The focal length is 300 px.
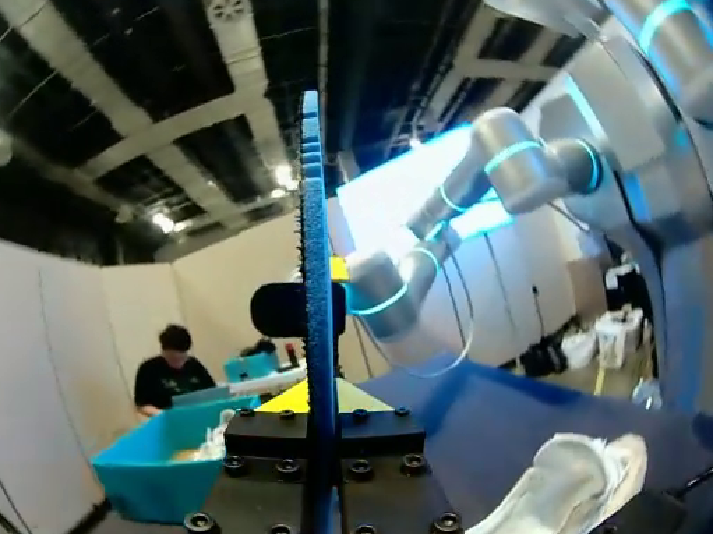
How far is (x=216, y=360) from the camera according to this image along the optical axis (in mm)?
2426

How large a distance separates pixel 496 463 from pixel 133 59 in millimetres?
4187

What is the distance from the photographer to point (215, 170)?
4559mm

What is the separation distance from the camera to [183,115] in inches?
123.54

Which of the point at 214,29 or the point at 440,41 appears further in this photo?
the point at 440,41

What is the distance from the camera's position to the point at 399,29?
2.927 m

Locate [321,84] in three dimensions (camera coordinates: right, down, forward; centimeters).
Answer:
(-43.2, -259.3, 359.0)

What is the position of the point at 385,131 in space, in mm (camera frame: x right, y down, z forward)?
(565, -2401, 4862)

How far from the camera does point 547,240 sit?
8.444 feet

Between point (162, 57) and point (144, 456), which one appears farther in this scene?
point (162, 57)

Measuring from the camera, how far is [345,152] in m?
5.264

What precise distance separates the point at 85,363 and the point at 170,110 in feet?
10.928

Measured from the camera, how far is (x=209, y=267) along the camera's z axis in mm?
2543

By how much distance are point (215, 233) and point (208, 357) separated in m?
3.860

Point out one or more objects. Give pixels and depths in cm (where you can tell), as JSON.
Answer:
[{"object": "sneaker", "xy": [557, 490]}, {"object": "insole", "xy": [313, 343], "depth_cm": 8.0}]

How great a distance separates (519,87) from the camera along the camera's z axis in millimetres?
4115

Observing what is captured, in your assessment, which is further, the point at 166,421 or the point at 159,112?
the point at 159,112

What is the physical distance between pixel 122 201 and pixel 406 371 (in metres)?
5.498
